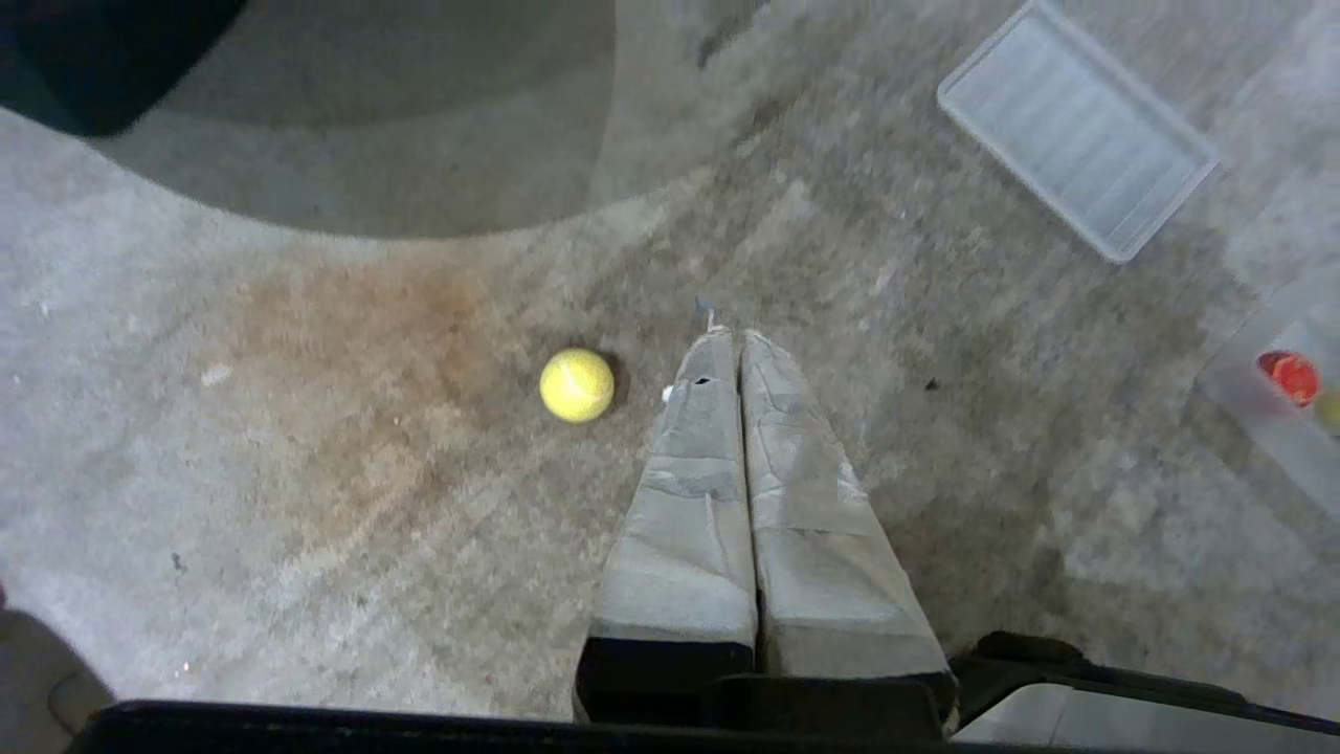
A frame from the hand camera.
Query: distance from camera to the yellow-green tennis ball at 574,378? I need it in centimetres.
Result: 59.5 cm
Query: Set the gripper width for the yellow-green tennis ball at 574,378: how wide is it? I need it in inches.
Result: 2.6 in
